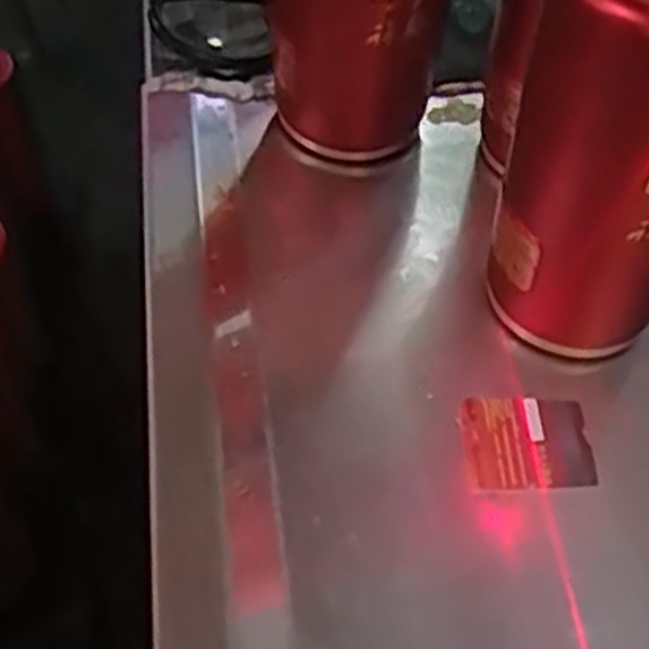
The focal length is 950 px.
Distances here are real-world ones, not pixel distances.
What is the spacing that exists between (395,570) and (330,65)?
0.21 meters

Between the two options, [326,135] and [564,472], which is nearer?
[564,472]

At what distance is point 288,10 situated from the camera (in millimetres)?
411

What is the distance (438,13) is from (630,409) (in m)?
0.20

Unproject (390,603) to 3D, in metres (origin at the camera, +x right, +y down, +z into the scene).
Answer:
(0.023, 0.095, 0.330)

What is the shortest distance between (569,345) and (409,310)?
7.7 centimetres

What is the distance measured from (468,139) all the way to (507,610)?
0.25 metres

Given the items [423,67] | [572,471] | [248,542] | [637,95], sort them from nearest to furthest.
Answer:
[637,95] < [572,471] < [423,67] < [248,542]

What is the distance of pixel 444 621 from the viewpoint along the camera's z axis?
0.33 m

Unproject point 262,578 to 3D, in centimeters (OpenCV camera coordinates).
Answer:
(-3.3, 14.2, 54.7)

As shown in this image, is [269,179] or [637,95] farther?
[269,179]

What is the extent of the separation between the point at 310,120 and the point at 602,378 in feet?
0.59

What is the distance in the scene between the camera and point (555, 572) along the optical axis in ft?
1.10

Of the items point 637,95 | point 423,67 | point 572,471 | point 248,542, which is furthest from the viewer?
point 248,542

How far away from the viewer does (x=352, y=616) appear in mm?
325

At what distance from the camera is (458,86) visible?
1.653 feet

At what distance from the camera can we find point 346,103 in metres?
0.43

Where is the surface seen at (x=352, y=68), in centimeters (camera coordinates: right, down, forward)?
(1.3, -11.3, 41.4)

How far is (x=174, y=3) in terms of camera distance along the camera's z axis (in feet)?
1.63

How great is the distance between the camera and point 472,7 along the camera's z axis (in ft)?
1.75

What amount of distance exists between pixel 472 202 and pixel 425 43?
8.8 cm

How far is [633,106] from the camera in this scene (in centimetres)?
31.0

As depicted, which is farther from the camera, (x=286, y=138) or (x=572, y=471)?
(x=286, y=138)
